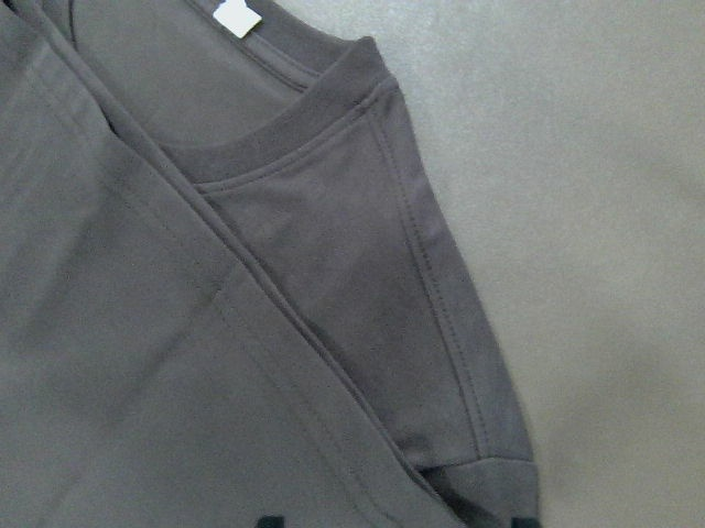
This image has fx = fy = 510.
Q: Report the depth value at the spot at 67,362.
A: 219 mm, roughly.
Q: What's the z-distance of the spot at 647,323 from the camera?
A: It's roughly 155 mm from the lens.
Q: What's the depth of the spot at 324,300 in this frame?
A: About 186 mm.
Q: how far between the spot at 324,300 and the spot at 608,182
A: Close to 103 mm.
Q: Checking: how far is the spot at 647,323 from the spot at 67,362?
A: It comes to 223 mm.
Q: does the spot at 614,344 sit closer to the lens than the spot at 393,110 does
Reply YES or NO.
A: YES.
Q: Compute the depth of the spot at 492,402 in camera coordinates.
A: Close to 164 mm.
